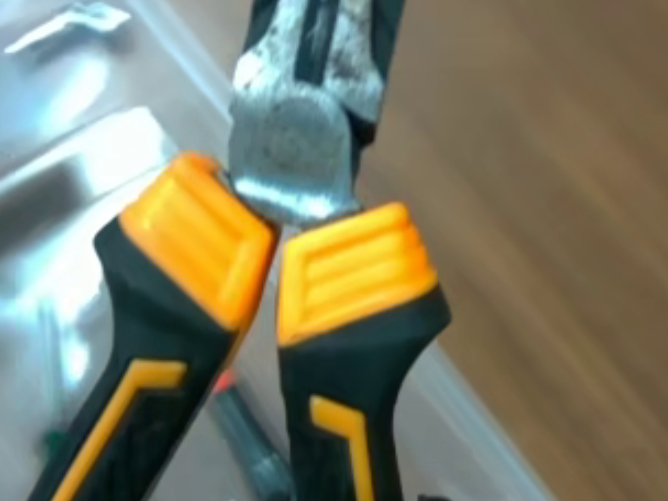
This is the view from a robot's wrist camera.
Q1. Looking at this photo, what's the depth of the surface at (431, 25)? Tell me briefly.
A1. The camera is separated from the surface at (431, 25) by 42.7cm.

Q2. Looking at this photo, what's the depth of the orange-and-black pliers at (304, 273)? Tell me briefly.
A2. The camera is separated from the orange-and-black pliers at (304, 273) by 8.0cm.

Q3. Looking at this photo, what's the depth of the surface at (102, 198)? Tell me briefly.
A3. The camera is separated from the surface at (102, 198) by 36.8cm.

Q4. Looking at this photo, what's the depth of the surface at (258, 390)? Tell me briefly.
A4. The camera is separated from the surface at (258, 390) by 33.8cm.

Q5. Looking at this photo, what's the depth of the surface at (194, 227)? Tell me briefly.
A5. The camera is separated from the surface at (194, 227) by 8.2cm.

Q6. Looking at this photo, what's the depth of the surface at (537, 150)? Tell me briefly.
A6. The camera is separated from the surface at (537, 150) by 40.0cm.

